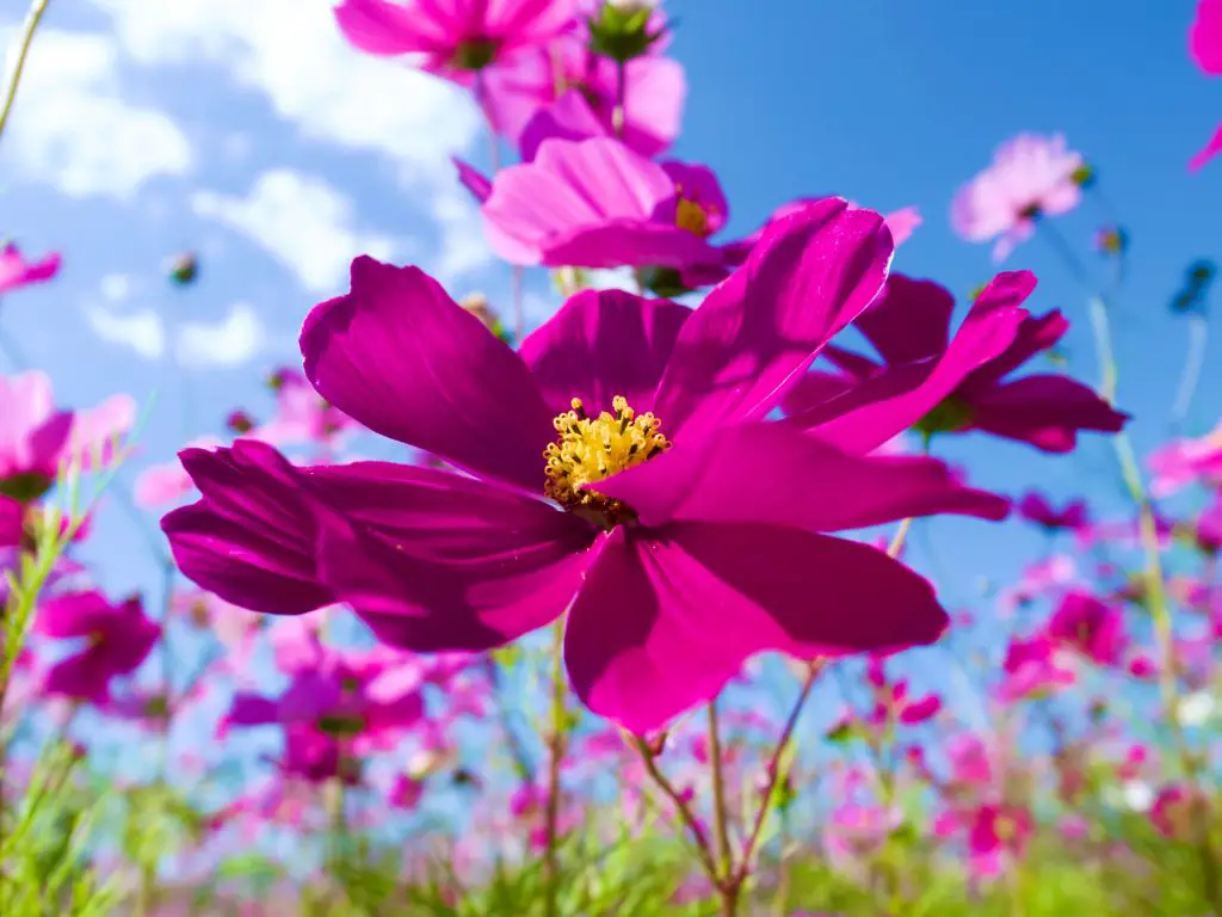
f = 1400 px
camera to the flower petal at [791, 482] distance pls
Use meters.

Approximately 0.113 m

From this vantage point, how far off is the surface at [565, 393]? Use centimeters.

Approximately 16.4 cm

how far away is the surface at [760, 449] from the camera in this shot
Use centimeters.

Approximately 11.1 cm

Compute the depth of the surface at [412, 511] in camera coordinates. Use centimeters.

Approximately 14.0 cm

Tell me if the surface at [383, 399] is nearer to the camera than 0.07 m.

No

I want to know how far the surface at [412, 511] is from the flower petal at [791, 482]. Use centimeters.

Approximately 4.4 cm

